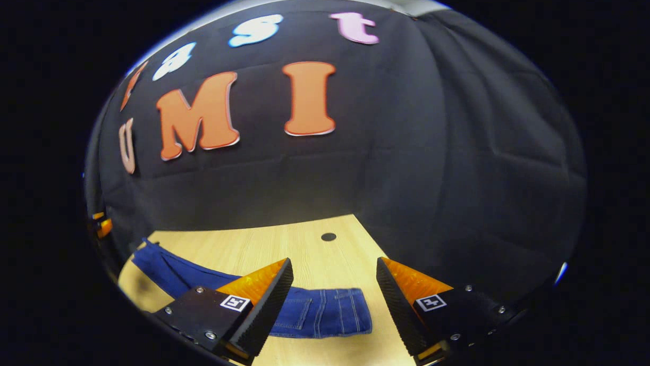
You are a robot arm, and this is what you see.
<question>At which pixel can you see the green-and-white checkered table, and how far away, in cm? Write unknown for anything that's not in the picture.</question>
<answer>unknown</answer>
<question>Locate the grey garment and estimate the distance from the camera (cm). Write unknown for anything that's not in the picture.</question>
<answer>unknown</answer>
